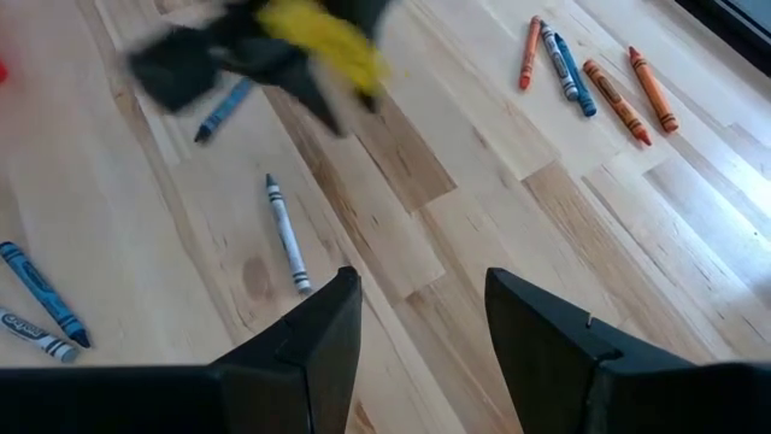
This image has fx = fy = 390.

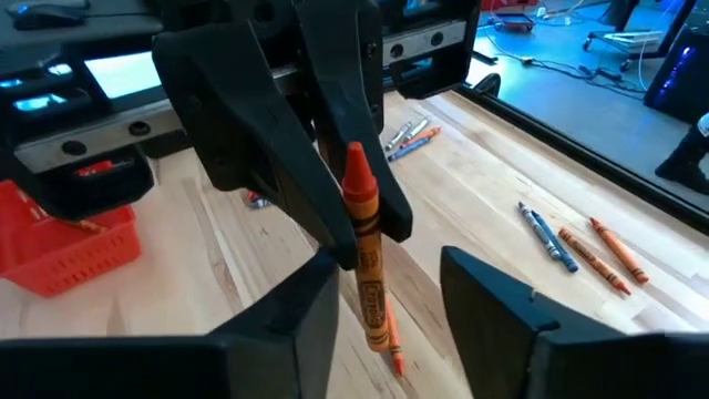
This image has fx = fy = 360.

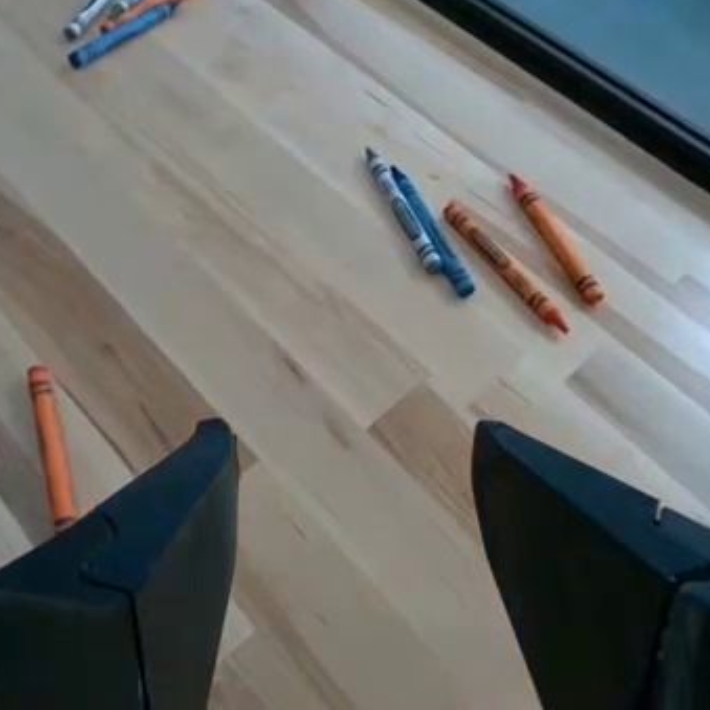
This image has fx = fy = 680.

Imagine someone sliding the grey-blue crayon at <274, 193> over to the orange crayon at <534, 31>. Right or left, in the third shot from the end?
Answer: right
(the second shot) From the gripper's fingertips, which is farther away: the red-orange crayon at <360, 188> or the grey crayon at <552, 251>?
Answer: the grey crayon
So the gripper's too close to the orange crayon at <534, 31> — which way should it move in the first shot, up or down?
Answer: down
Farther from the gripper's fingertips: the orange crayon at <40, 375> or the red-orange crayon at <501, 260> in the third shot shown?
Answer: the red-orange crayon
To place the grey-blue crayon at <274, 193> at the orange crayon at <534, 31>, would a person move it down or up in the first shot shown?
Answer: up
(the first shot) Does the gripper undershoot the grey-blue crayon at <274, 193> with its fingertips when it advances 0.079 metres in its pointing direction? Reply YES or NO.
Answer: YES
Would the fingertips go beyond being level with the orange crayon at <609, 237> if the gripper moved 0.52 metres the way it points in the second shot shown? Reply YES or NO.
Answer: YES
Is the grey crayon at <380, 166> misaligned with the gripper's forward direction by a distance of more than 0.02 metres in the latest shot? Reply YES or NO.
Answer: YES
